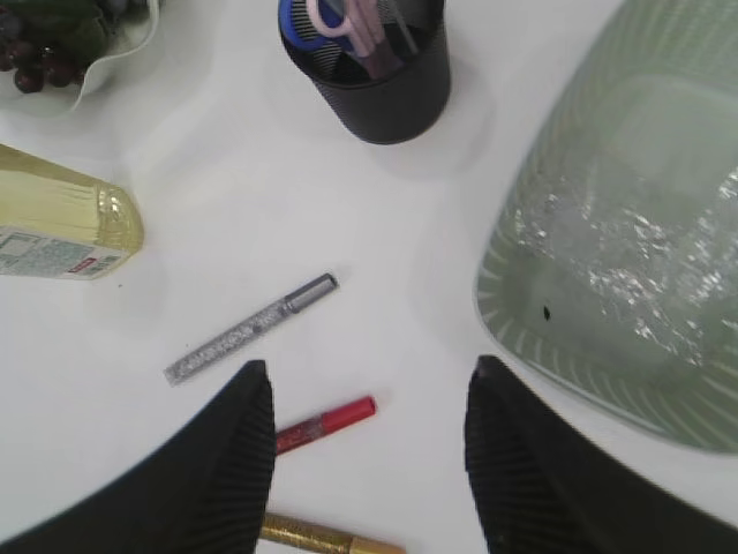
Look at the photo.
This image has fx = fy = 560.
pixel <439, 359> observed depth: 353 millimetres
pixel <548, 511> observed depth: 72 millimetres
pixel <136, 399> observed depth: 390 millimetres
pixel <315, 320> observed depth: 370 millimetres
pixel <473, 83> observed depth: 363 millimetres
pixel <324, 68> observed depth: 296 millimetres
